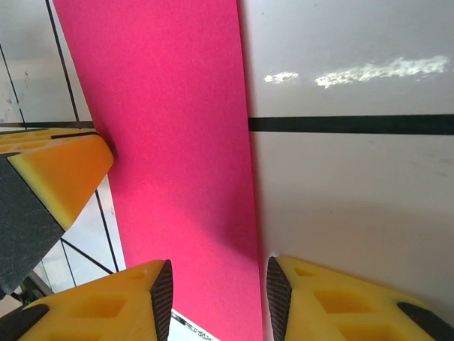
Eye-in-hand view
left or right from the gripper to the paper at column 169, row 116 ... left
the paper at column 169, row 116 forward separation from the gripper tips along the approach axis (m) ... 0.04
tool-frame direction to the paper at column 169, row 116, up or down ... up
